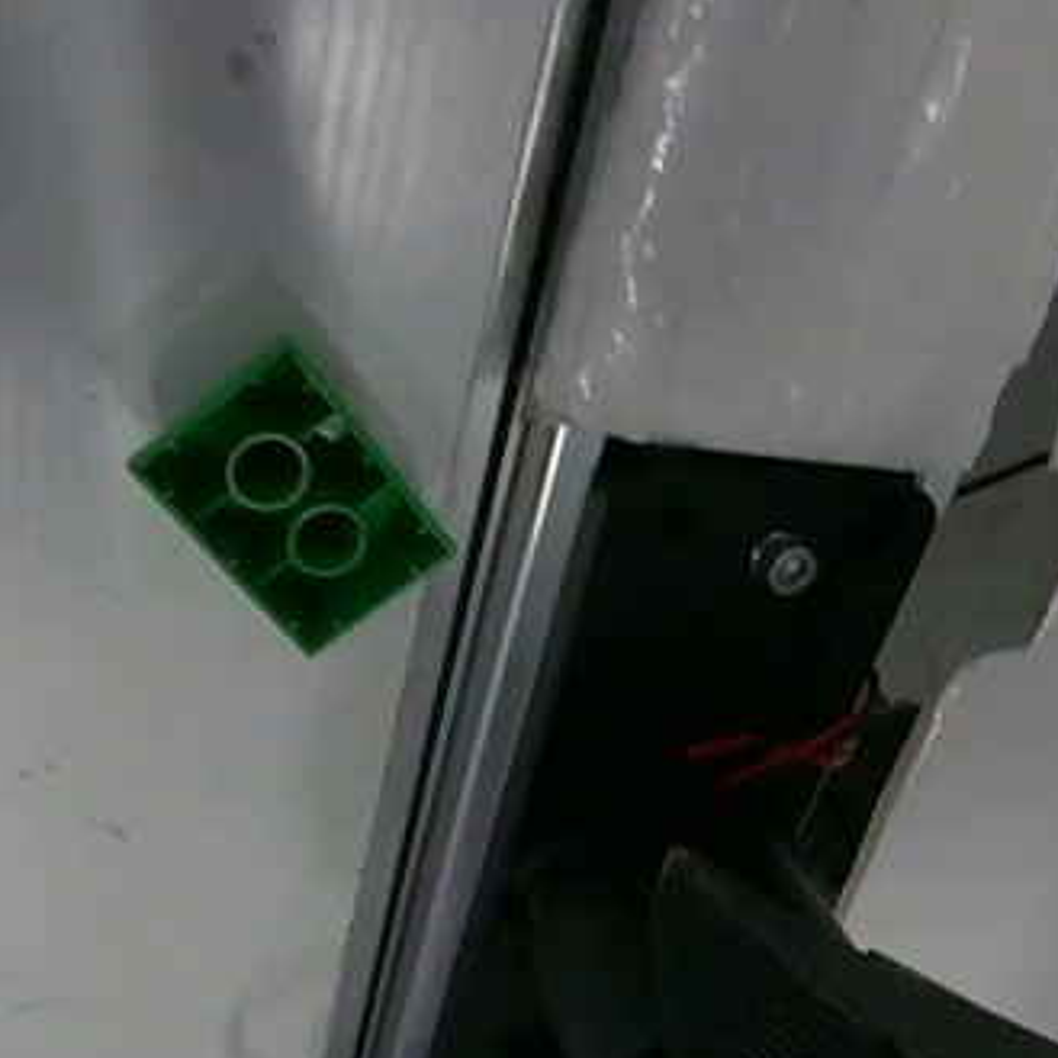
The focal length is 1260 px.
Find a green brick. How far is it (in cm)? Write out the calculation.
Pixel: (271, 474)
Opposite edges: (221, 564), (372, 440)
Span in the image = √((372 − 221)² + (564 − 440)²) = 195 px
Real span ≈ 3.1 cm
Distance = focal length × real span ÷ span in the image = 1260 × 3.1 ÷ 195 = 20.0 cm
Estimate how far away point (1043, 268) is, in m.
0.219
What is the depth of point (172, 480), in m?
0.195
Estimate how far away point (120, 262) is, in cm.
19.4
